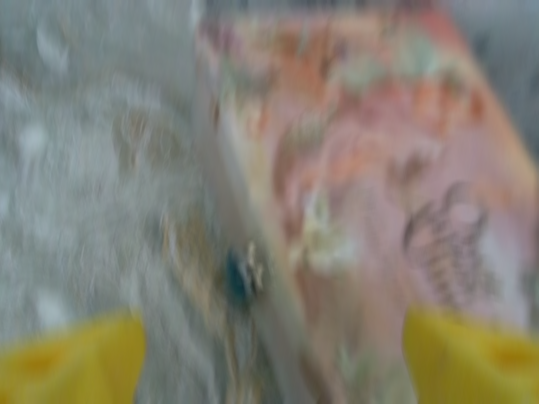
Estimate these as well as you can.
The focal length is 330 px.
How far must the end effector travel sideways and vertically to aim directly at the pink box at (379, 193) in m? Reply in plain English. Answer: That's 0.053 meters right and 0.007 meters up.
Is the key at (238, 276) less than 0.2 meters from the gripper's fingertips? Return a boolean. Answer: true
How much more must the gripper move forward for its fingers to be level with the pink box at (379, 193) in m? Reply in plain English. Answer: Still 0.079 meters.
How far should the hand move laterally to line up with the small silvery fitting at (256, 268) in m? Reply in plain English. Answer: Roughly 0.007 meters left for the small silvery fitting at (256, 268).
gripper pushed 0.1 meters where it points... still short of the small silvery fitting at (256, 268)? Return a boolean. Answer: false
